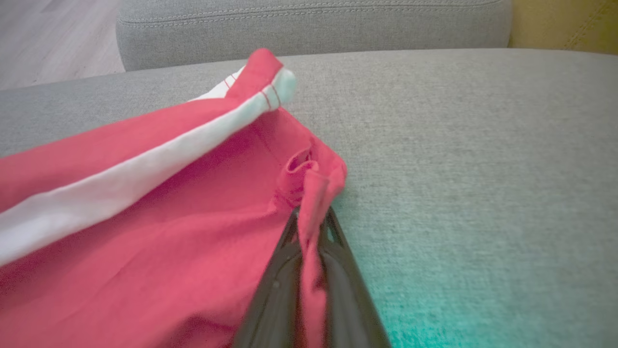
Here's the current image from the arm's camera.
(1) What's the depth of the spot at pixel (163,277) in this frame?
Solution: 0.087 meters
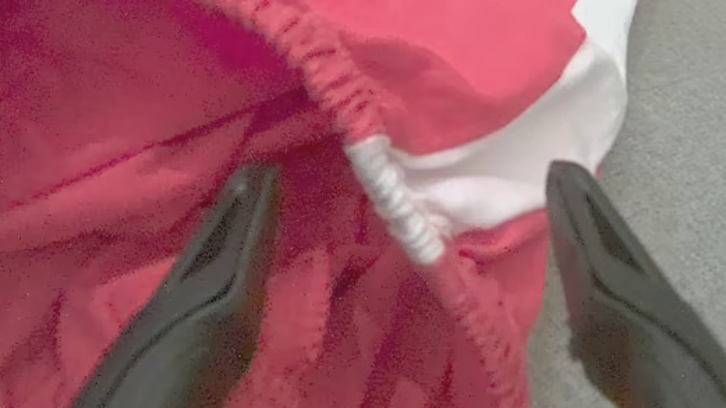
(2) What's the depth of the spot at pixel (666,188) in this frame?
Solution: 0.223 meters
